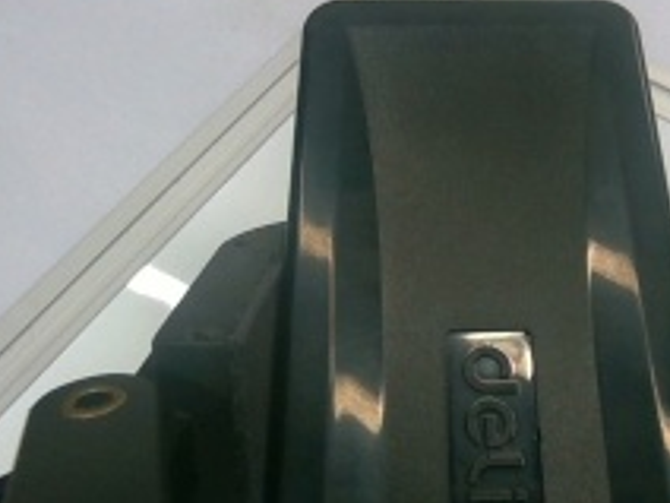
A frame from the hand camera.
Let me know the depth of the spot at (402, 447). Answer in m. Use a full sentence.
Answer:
The distance from the camera to the spot at (402, 447) is 0.068 metres.
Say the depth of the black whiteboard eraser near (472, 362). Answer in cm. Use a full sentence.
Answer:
From where the picture was taken, the black whiteboard eraser near (472, 362) is about 7.0 centimetres away.
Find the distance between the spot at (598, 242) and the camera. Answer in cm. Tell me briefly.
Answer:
The spot at (598, 242) sits 7.3 centimetres from the camera.
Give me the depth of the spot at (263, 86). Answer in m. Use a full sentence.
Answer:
The range from the camera to the spot at (263, 86) is 0.222 metres.
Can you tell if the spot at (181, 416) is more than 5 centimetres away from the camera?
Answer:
yes
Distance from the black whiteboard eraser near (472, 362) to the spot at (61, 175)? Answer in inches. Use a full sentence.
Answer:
The distance separating the spot at (61, 175) and the black whiteboard eraser near (472, 362) is roughly 6.6 inches.
